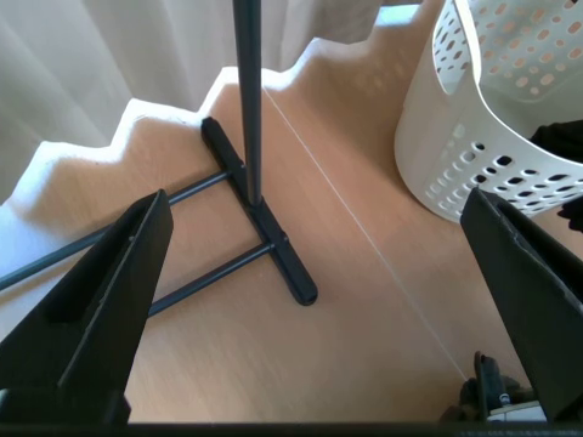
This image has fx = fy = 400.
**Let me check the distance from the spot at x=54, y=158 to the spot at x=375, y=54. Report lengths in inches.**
Approx. 28 in.

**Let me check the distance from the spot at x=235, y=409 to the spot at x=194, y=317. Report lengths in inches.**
Approx. 6 in.

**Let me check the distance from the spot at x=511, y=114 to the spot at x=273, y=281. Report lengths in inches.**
Approx. 24 in.

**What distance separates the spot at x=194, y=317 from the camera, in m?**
Approx. 0.68 m.

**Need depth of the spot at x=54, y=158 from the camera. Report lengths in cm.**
Approx. 76 cm.

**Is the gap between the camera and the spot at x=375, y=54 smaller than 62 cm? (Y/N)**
N.

